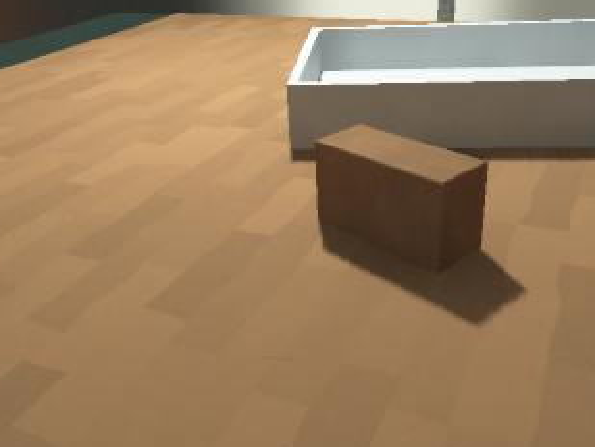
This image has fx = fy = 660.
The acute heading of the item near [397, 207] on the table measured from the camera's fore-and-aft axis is 40°.
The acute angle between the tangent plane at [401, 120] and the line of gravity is 0°.
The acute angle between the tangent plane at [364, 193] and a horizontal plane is 90°.
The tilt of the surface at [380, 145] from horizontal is 0°.
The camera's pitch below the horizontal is 27°.
